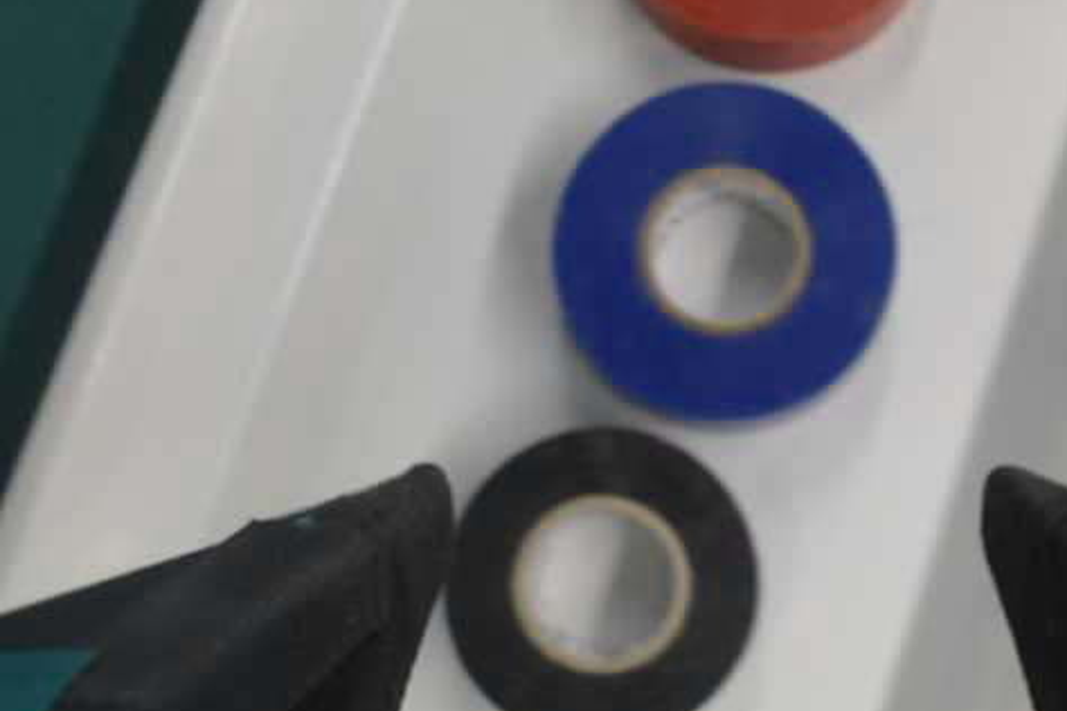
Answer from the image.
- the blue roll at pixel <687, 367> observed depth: 12in.
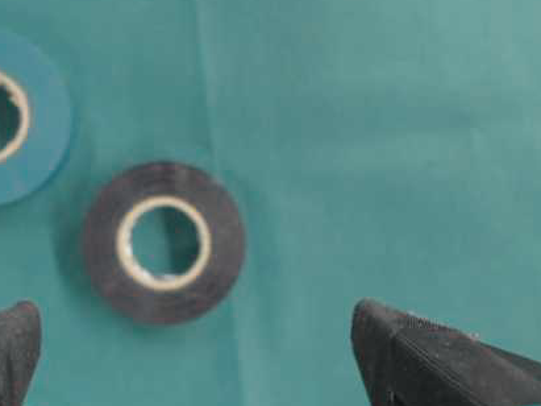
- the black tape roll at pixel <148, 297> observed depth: 14in.
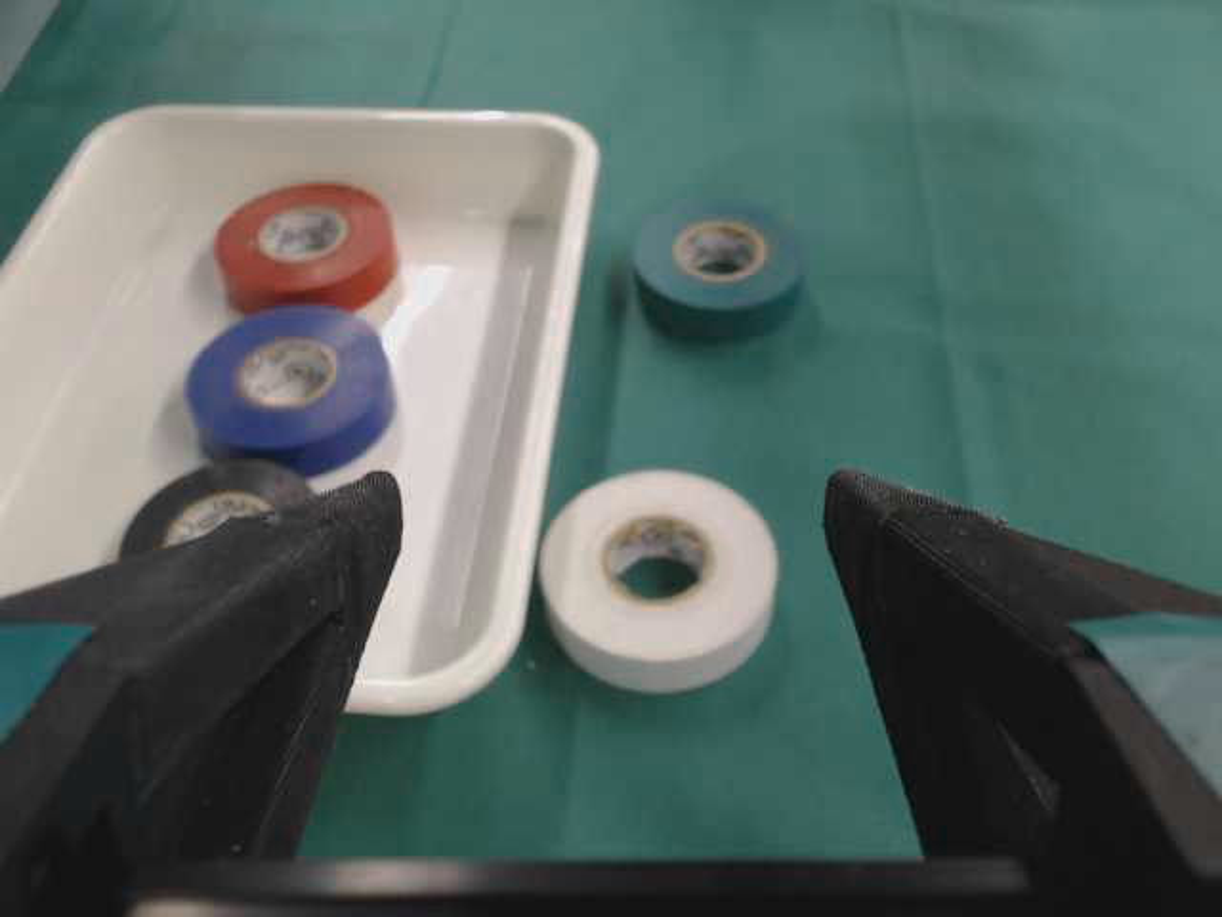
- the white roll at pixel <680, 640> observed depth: 15in.
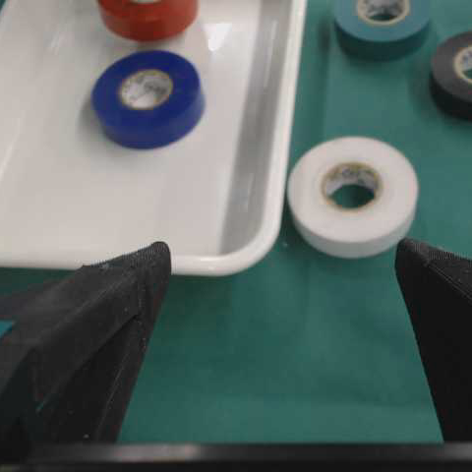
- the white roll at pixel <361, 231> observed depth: 14in.
